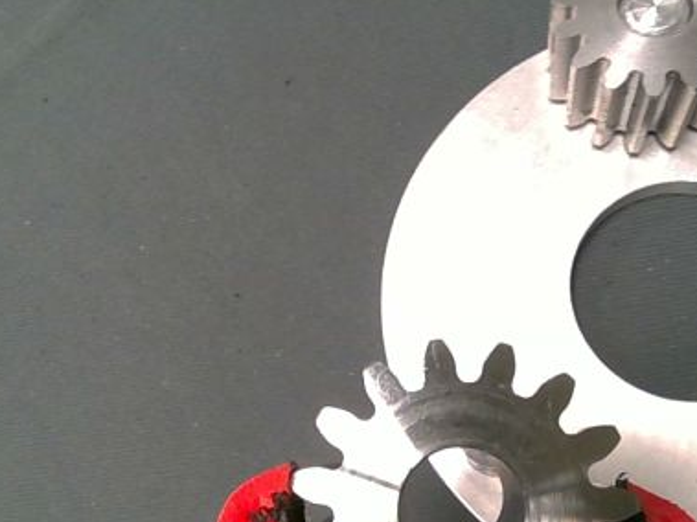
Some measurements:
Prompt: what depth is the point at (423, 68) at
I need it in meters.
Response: 0.188 m

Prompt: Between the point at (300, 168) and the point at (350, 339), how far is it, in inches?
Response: 1.8 in

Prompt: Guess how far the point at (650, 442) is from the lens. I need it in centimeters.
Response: 14.4 cm

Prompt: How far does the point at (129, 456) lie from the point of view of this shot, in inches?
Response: 6.8 in

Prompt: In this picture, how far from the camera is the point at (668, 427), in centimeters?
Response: 14.4 cm

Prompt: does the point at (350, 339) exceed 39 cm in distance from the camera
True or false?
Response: false

